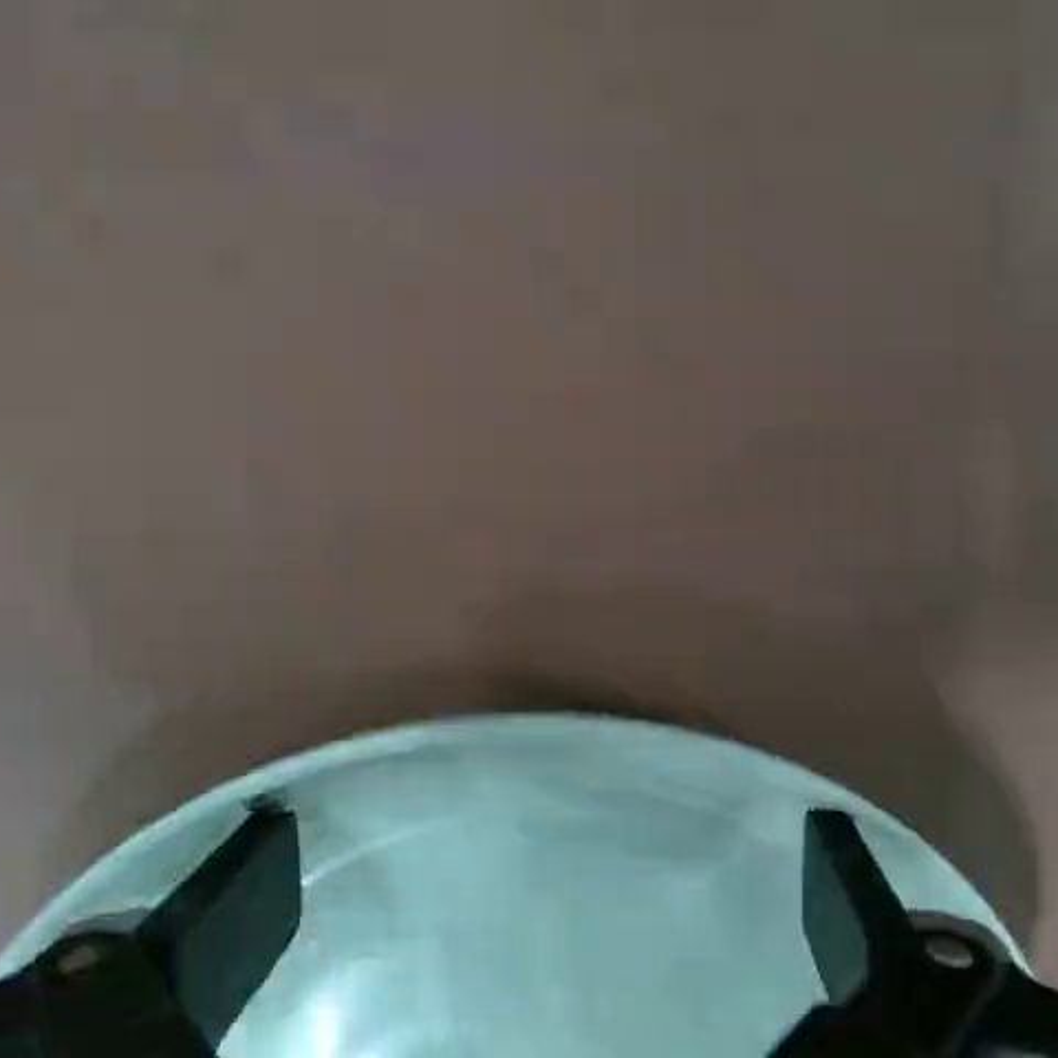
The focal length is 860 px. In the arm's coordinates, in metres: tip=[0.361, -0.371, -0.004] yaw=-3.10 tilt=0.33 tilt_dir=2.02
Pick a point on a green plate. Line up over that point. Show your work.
Green plate: at (536, 884)
Where the gripper would land: (558, 818)
Gap right in the image ≈ -0.004 m
Gap up in the image ≈ -0.009 m
Image right, in the arm's axes = (cos(yaw), sin(yaw)) = (cos(-3.10), sin(-3.10)) = (-0.999, -0.042)
Image up, in the arm's axes = (-sin(yaw), cos(yaw)) = (0.042, -0.999)
Move = gap right * image right + gap up * image up = -0.004 * (-0.999, -0.042) + (-0.009) * (0.042, -0.999) = (0.004, 0.009) m
Goal = tip + move = (0.361, -0.371) + (0.004, 0.009) = (0.365, -0.362) m
Length of the move = sqrt(0.004^2 + 0.009^2) = 0.010 m
Lined up before the move (within 0.02 m)? 0.010 < 0.02, so yes
